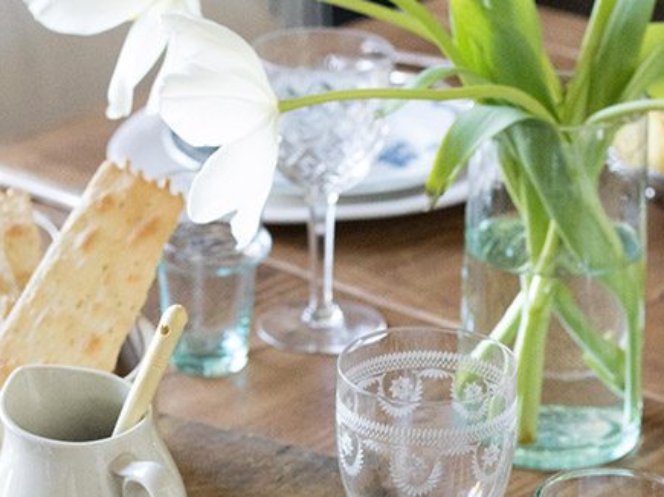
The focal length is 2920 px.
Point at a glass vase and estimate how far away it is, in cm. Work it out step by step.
Pixel: (562, 282)
Opposite edges: (550, 128), (577, 465)
Size in pixels = √((577 − 550)² + (465 − 128)²) = 338 px
Physical size ≈ 16.8 cm
Distance from the camera = focal length × physical size ÷ size in pixels = 2920 × 16.8 ÷ 338 = 145.1 cm
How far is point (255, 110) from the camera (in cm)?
126.2
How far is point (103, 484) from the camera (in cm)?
123.1
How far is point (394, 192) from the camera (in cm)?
177.4
